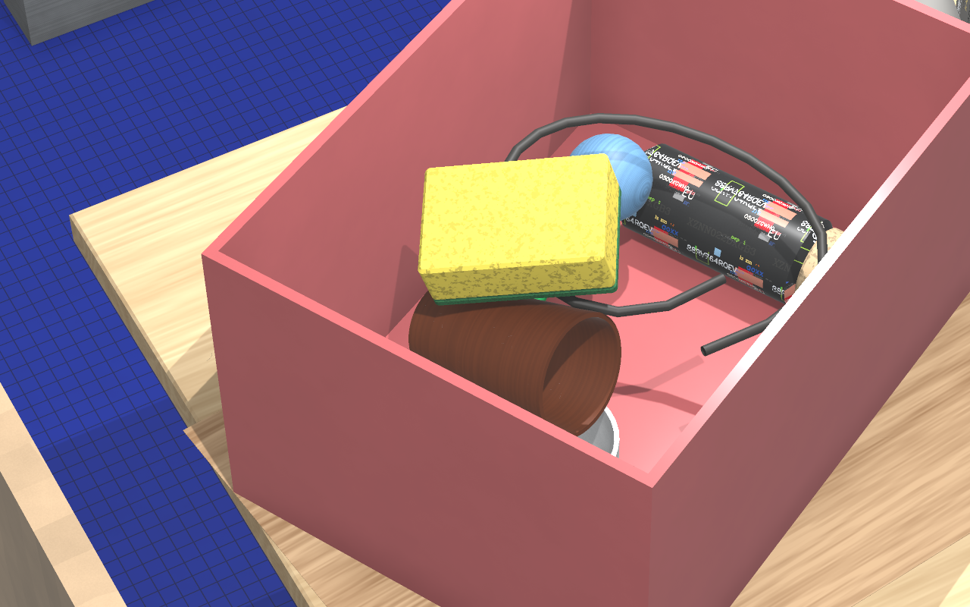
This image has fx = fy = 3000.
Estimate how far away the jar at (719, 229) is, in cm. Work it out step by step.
Actual span ≈ 5.9 cm
Endpoints: (703, 264), (743, 180)
Apparent span = √((743 - 703)² + (264 - 180)²) = 93 px
Distance = focal length · actual span / apparent span = 3000 · 5.9 / 93 = 190.3 cm
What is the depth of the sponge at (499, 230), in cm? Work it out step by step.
Actual span ≈ 11.5 cm
Endpoints: (420, 236), (619, 222)
Apparent span = √((619 - 420)² + (236 - 222)²) = 199 px
Distance = focal length · actual span / apparent span = 3000 · 11.5 / 199 = 173.4 cm
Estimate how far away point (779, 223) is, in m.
1.908
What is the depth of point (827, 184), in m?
1.962
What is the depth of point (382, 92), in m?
1.779
